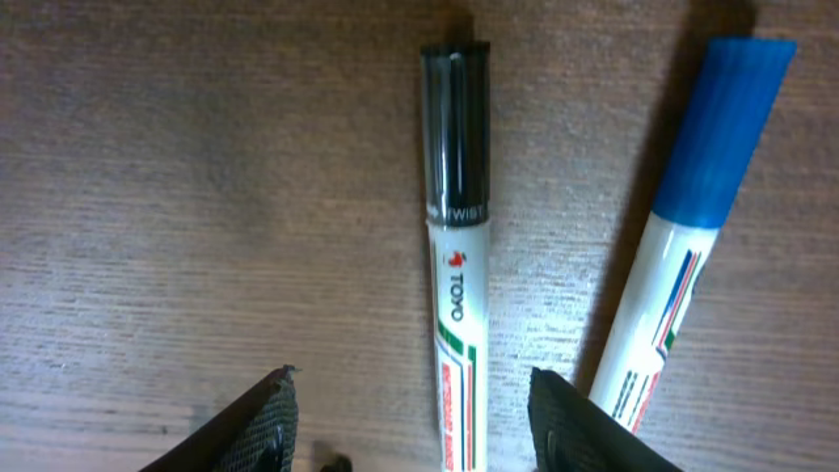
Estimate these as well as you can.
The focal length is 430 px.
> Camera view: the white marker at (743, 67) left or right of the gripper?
right
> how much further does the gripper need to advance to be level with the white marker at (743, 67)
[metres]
0.019
